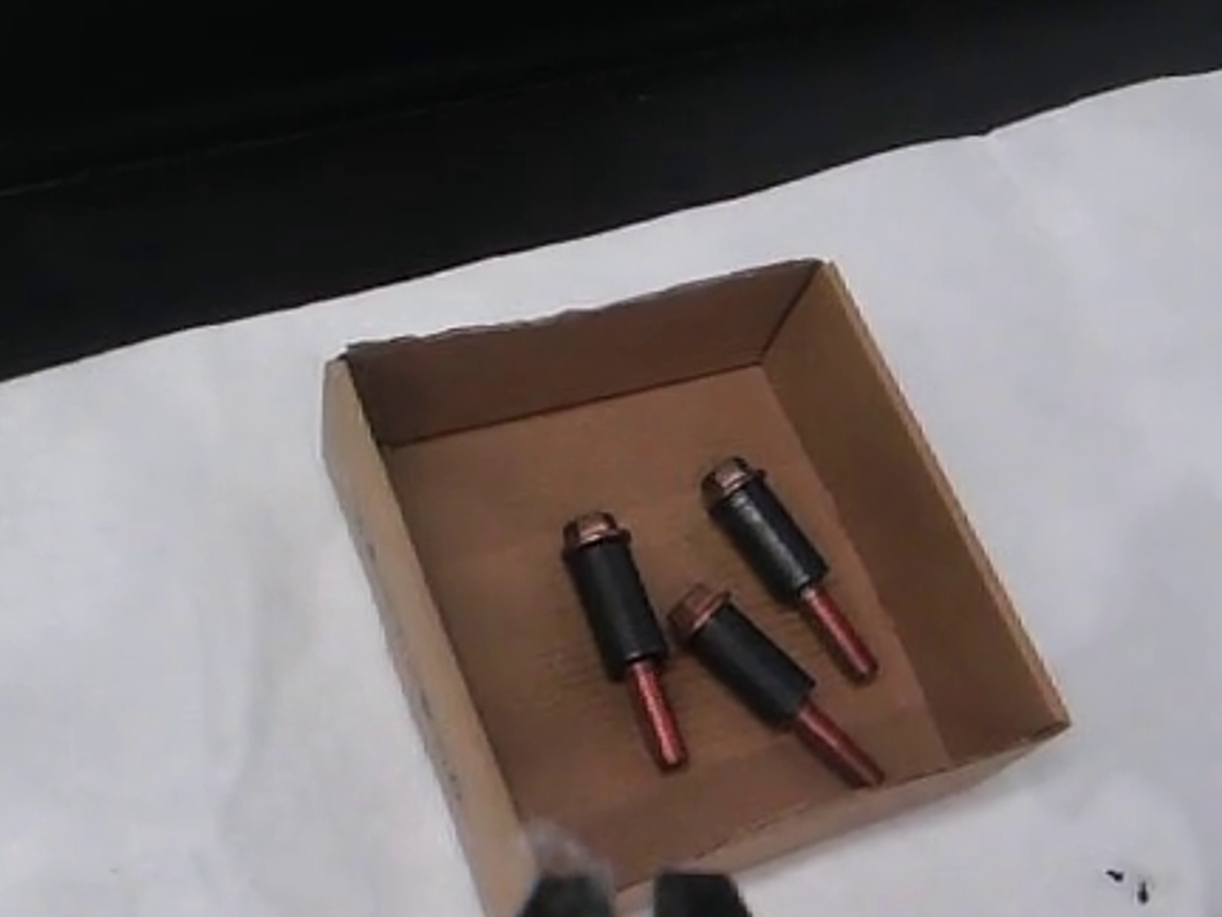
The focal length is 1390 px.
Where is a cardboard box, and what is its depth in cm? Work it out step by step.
Location: (504, 491)
Opposite edges: (394, 665), (941, 464)
Apparent span = √((941 - 394)² + (665 - 464)²) = 583 px
True span ≈ 15.7 cm
Depth = focal length · true span / apparent span = 1390 · 15.7 / 583 = 37.4 cm
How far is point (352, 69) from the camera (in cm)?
47.7
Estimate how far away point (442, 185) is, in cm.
46.1
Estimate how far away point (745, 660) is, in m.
0.381
